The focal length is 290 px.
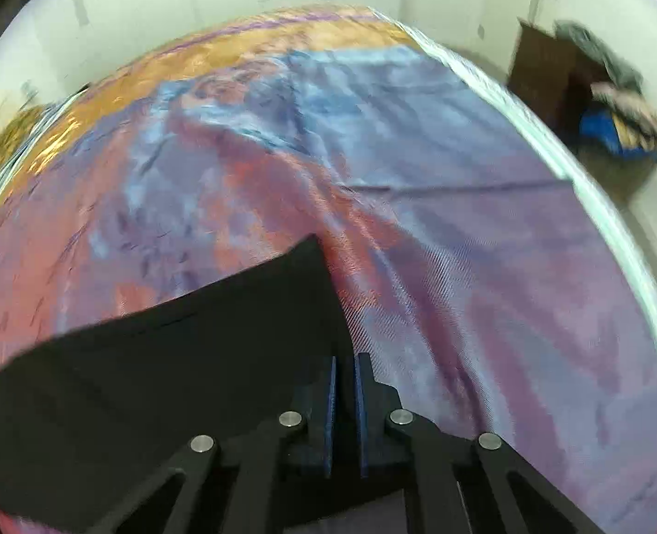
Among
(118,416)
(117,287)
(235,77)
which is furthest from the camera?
(235,77)

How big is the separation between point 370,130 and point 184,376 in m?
0.212

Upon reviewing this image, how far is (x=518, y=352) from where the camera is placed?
0.112 meters

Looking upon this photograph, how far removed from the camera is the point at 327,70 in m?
0.290

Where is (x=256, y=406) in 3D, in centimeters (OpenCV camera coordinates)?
(-3.0, 5.6, 10.2)

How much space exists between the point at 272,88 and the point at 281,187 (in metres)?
0.182

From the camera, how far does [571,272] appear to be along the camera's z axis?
127 mm

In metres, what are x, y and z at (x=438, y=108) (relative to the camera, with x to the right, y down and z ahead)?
(0.102, -0.154, 0.225)

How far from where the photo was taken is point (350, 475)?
0.085m

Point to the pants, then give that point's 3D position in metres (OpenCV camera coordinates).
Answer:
(177, 355), at (-0.073, 0.041, 0.116)

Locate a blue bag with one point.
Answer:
[616, 133]

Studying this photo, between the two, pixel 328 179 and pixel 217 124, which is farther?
pixel 217 124

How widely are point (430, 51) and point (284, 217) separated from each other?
0.422 meters

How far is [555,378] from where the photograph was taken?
0.101 m

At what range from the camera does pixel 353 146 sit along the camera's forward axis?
19.8 centimetres

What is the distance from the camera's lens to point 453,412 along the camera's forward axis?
0.103 m

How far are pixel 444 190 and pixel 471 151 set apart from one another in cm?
5.8

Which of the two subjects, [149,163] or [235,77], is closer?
[149,163]

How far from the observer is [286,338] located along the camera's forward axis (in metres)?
0.115
